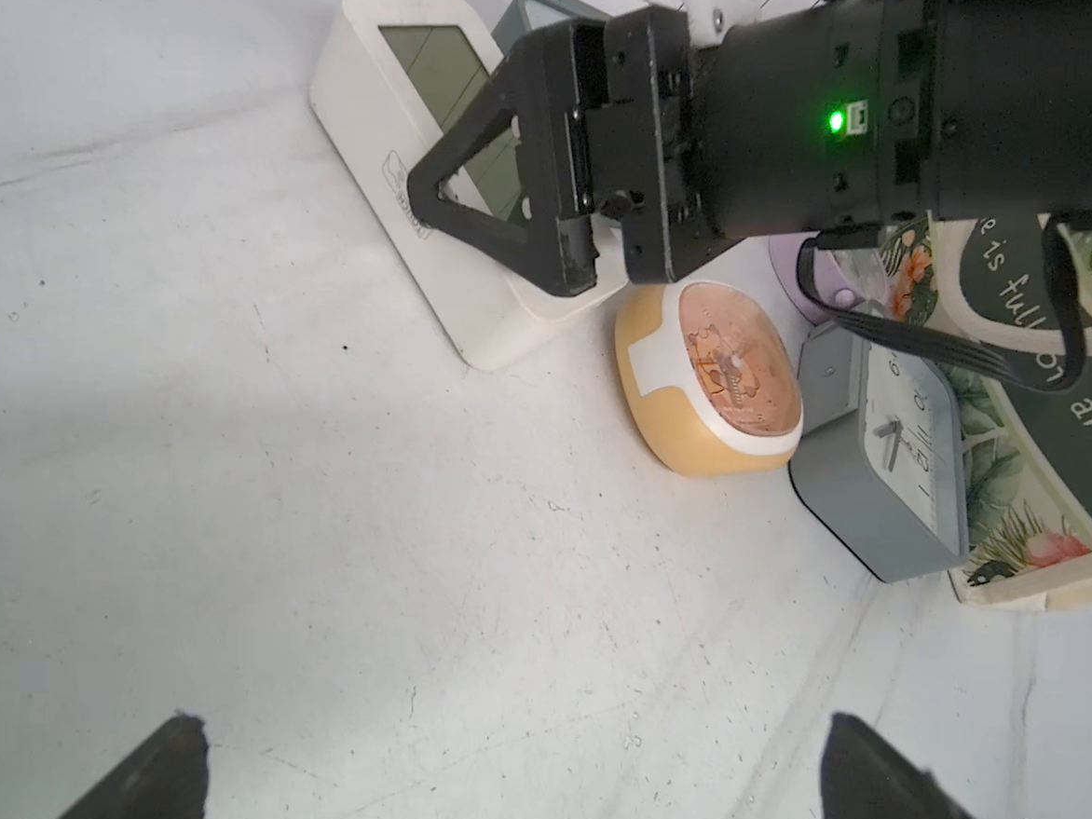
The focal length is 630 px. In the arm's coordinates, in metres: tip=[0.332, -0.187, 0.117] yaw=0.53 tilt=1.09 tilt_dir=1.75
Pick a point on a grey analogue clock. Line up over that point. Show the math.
Grey analogue clock: at (898, 457)
Going straight down, the gripper lands at: (290, 754)
Error right in the image: about 0.298 m
Error up in the image: about 0.137 m
Image right, in the arm's axes = (cos(yaw), sin(yaw)) = (cos(0.53), sin(0.53)) = (0.863, 0.506)
Image up, in the arm's axes = (-sin(yaw), cos(yaw)) = (-0.506, 0.863)
Move = error right * image right + error up * image up = 0.298 * (0.863, 0.506) + 0.137 * (-0.506, 0.863) = (0.188, 0.269) m
Target = tip + move = (0.332, -0.187) + (0.188, 0.269) = (0.520, 0.082) m
Distance to move = sqrt(0.188^2 + 0.269^2) = 0.328 m
Lined up already (within 0.02 m)? 0.328 >= 0.02, so no
